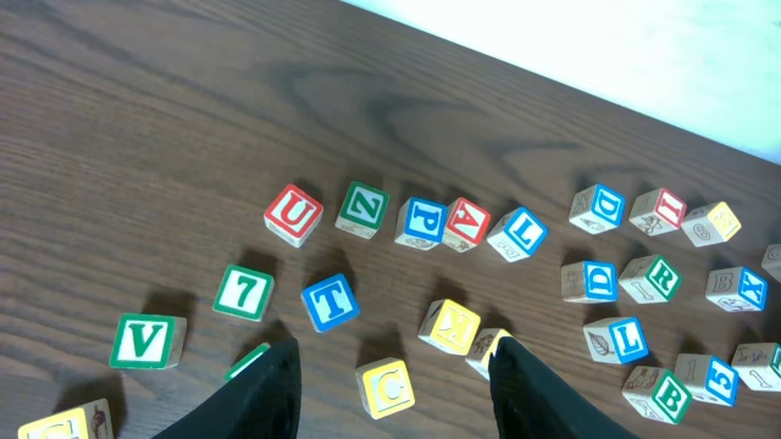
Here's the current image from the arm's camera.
Q1. If a sonar at the camera pinged, whose echo would come back last, the yellow block @ (x=723, y=218) or the green-lettered block @ (x=242, y=299)?
A1. The yellow block.

Q2. If my eyes are on the yellow-faced cube @ (x=383, y=377) and I'm where the camera is, should I glance left or right to spot the small wooden cube @ (x=654, y=392)?
A2. Right.

Q3. In the camera's view, which way would the small wooden cube @ (x=654, y=392) need to slide to line up with the yellow-faced cube @ (x=383, y=377): right or left?
A3. Left.

Q4. If this photo were rotated 180 degrees, would the green-lettered block @ (x=242, y=299) end up to the right or left of the yellow block @ (x=723, y=218)?
A4. Right.

Q5. At a constant speed, which of the green-lettered block @ (x=242, y=299) or the yellow block @ (x=723, y=218) would the camera reach later if heading straight for it?
A5. The yellow block.

Q6. Discarding the one that sits lower in the picture, which of the small wooden cube @ (x=654, y=392) or the yellow block @ (x=723, y=218) is kept?
A6. The yellow block.

